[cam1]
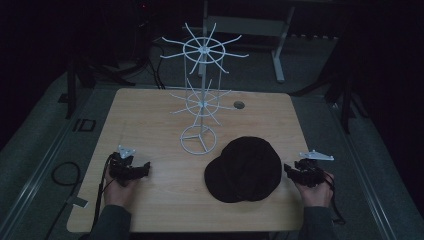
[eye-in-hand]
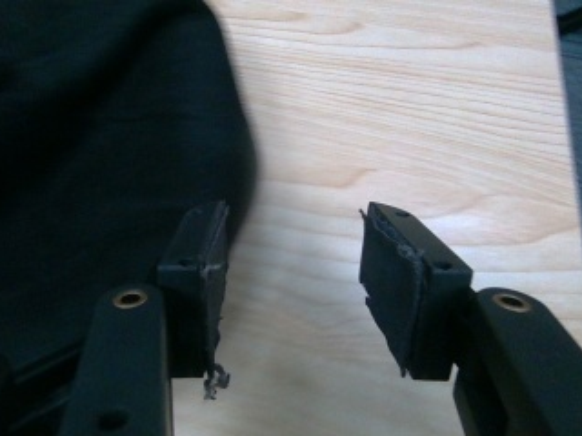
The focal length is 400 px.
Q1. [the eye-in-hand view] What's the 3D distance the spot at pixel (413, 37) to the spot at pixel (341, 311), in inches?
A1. Roughly 6.4 inches.

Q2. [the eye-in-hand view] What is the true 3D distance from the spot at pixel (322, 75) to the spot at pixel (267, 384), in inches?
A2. Approximately 6.3 inches.

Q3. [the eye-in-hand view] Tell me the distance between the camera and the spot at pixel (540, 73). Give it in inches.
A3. The depth is 8.9 inches.

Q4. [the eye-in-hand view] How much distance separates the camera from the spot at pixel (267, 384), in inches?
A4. I'd say 6.3 inches.

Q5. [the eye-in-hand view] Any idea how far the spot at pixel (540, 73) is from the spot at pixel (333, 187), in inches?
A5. Looks like 5.3 inches.

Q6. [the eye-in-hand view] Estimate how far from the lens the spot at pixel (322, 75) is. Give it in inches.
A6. Its depth is about 8.6 inches.

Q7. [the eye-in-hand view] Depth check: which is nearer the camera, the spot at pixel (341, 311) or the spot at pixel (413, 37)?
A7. The nearer one is the spot at pixel (341, 311).

